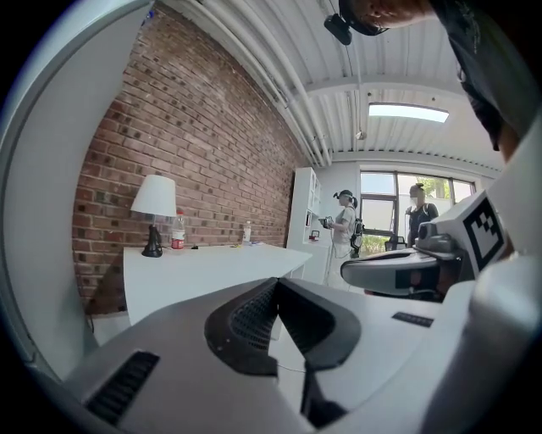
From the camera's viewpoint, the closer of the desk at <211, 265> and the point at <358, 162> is the desk at <211, 265>.
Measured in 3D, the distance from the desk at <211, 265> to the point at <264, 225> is 0.97 metres.
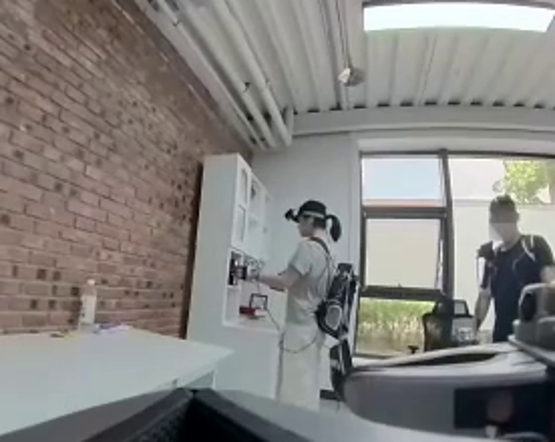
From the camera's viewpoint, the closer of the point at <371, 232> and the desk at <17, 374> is the desk at <17, 374>.
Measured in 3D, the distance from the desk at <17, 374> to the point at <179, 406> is 0.69 metres.
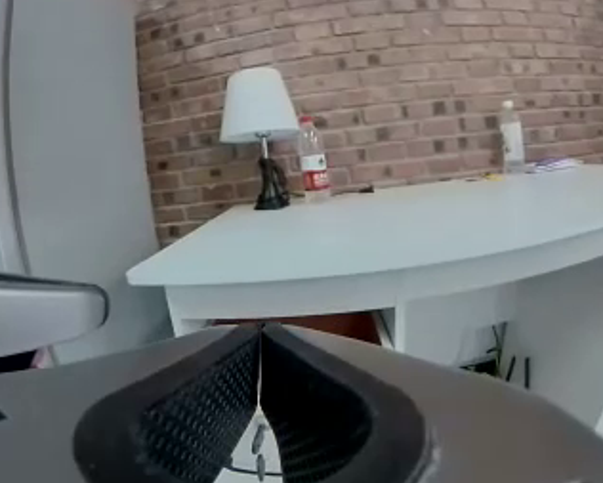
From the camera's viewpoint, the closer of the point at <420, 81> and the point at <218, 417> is the point at <218, 417>.
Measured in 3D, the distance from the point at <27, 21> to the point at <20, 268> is 0.47 metres.
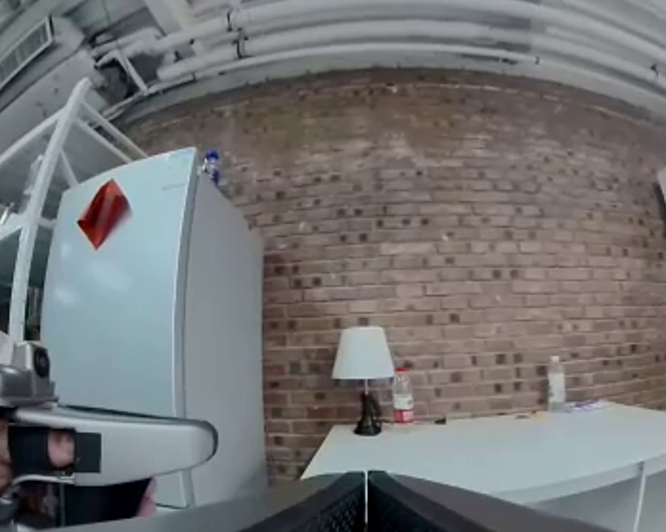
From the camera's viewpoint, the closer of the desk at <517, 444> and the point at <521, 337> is the desk at <517, 444>.
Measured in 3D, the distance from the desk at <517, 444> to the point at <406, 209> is 0.97 metres.
